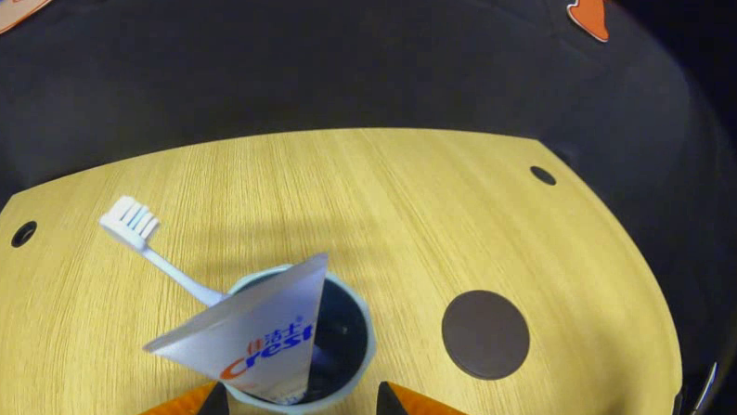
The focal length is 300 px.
How much extra depth does pixel <541, 312> have over the dark round coaster seen at <484, 335> in millimetres?
36 mm.
Estimate the distance from the camera to pixel <366, 262>. (Unit: millimetres)
279 mm.
checking depth order, pixel <475, 266> or pixel <381, 310> nearer the camera?
Pixel <381, 310>.
